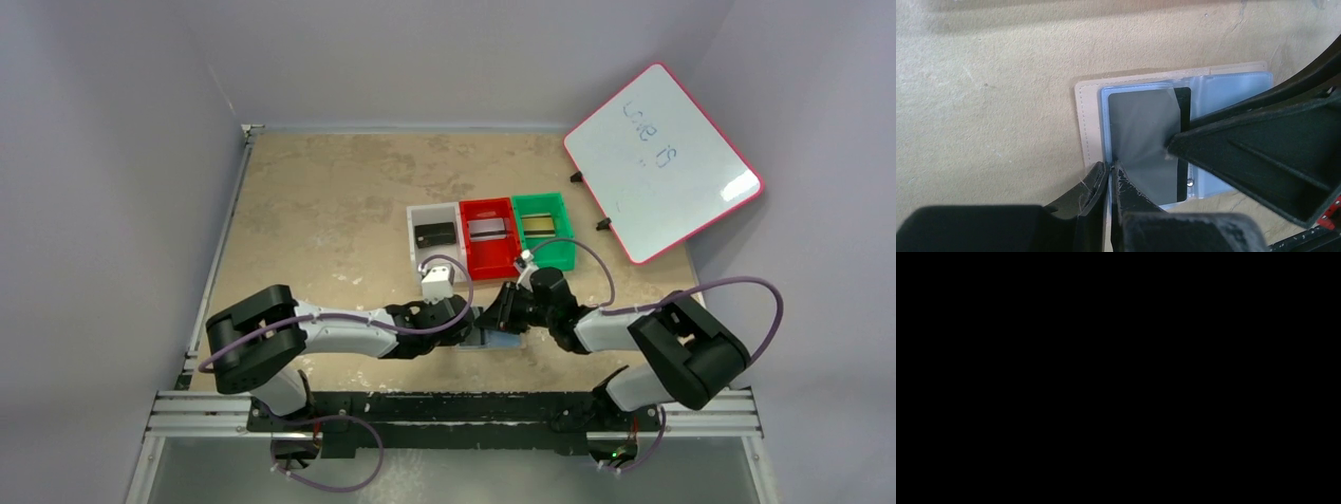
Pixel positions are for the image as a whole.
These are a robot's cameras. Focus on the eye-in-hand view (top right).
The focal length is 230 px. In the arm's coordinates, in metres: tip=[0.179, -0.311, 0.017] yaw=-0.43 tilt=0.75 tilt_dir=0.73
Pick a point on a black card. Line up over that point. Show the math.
Black card: pixel (1142, 136)
Where the gripper would land: (1106, 162)
Gap right in the picture ≈ 0.023 m
Gap up in the picture ≈ 0.018 m
Picture right, in the arm's axes = (cos(yaw), sin(yaw)) = (cos(-0.43), sin(-0.43)) = (0.909, -0.417)
Picture up, in the arm's axes = (-sin(yaw), cos(yaw)) = (0.417, 0.909)
Move = gap right * picture right + gap up * picture up = 0.023 * (0.909, -0.417) + 0.018 * (0.417, 0.909) = (0.028, 0.007) m
Goal = tip + move = (0.179, -0.311) + (0.028, 0.007) = (0.207, -0.304) m
Length of the move = sqrt(0.028^2 + 0.007^2) = 0.029 m
Lined up before moving (within 0.02 m)? 0.029 >= 0.02, so no
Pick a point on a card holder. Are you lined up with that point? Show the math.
Card holder: pixel (1081, 121)
Where the gripper would land: (1106, 162)
Gap right in the picture ≈ -0.017 m
Gap up in the picture ≈ 0.030 m
Picture right, in the arm's axes = (cos(yaw), sin(yaw)) = (cos(-0.43), sin(-0.43)) = (0.909, -0.417)
Picture up, in the arm's axes = (-sin(yaw), cos(yaw)) = (0.417, 0.909)
Move = gap right * picture right + gap up * picture up = -0.017 * (0.909, -0.417) + 0.030 * (0.417, 0.909) = (-0.003, 0.034) m
Goal = tip + move = (0.179, -0.311) + (-0.003, 0.034) = (0.176, -0.277) m
Length of the move = sqrt((-0.003)^2 + 0.034^2) = 0.034 m
Lined up (within 0.02 m)? 0.034 >= 0.02, so no
